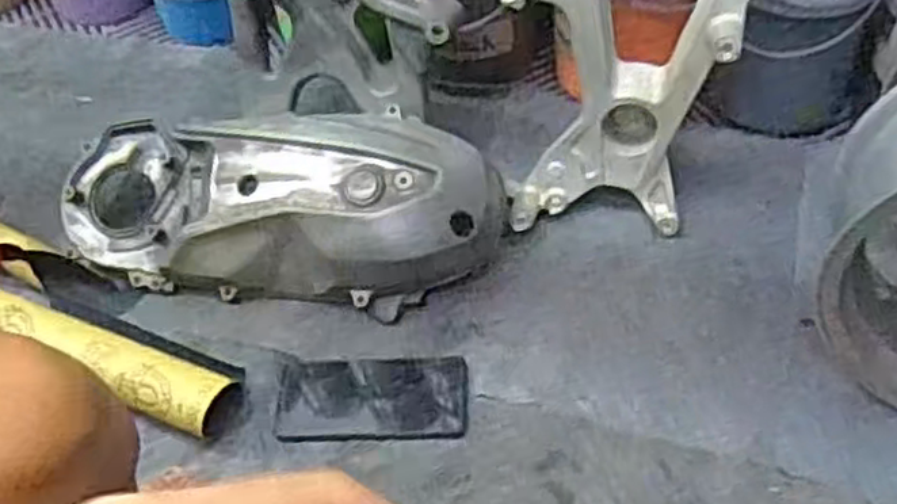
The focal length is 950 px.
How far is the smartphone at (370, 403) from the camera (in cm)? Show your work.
Edge pixels: (276, 402), (468, 396)
Actual size across the view ≈ 17.0 cm
Size in pixels = √((468 − 276)² + (402 − 396)²) = 192 px
Distance from the camera = focal length × actual size ÷ size in pixels = 950 × 17.0 ÷ 192 = 84.1 cm
